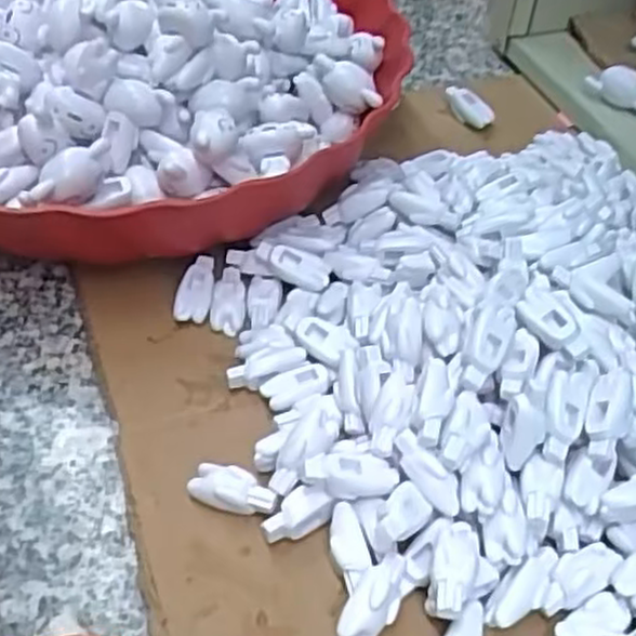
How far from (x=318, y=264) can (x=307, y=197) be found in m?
0.031

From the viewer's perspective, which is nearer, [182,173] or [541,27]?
[182,173]

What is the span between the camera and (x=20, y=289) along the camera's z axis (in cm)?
32.6

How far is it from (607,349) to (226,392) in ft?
0.426

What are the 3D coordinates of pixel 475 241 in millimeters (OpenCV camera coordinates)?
(58, -28, 309)

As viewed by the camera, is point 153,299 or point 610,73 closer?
point 153,299

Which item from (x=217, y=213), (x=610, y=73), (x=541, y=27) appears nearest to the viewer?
(x=217, y=213)

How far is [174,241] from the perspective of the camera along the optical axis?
30.6cm

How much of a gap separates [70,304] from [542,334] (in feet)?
0.576

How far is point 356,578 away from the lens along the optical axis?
0.237m

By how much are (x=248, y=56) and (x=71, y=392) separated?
0.496 ft

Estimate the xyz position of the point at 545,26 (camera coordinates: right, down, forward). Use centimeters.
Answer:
(12.5, -16.0, 46.2)

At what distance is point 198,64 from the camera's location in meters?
0.325

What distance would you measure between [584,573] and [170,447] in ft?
0.445

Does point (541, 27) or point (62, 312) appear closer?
point (62, 312)

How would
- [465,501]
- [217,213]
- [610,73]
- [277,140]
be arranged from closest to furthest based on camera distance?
1. [465,501]
2. [217,213]
3. [277,140]
4. [610,73]

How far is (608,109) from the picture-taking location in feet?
1.364

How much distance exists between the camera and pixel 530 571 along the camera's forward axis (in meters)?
0.235

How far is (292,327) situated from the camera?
29.6 centimetres

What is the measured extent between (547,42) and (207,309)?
271 mm

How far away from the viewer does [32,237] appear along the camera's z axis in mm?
297

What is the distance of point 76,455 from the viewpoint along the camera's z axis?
27.4 centimetres

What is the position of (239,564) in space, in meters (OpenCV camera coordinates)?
(-0.024, 0.074, 0.248)
